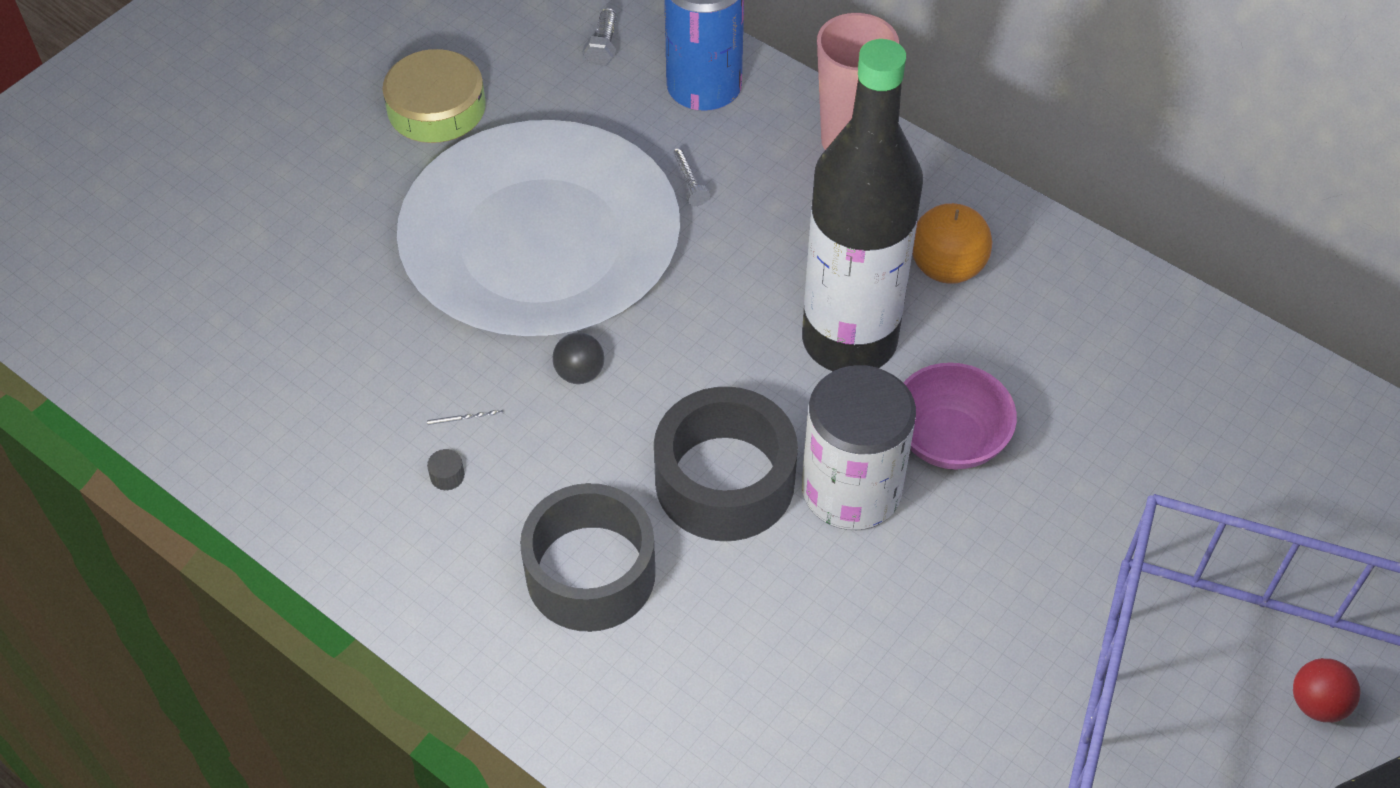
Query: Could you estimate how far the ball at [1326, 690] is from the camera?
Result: Looks like 1.13 m.
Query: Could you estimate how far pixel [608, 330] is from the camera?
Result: Looks like 1.36 m.
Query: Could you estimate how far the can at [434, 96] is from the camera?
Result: Looks like 1.45 m.
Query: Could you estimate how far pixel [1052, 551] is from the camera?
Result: Looks like 1.24 m.
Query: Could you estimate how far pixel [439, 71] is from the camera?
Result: Looks like 1.47 m.
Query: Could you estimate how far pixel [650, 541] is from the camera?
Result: Looks like 1.19 m.
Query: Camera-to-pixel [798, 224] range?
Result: That's 1.42 m.
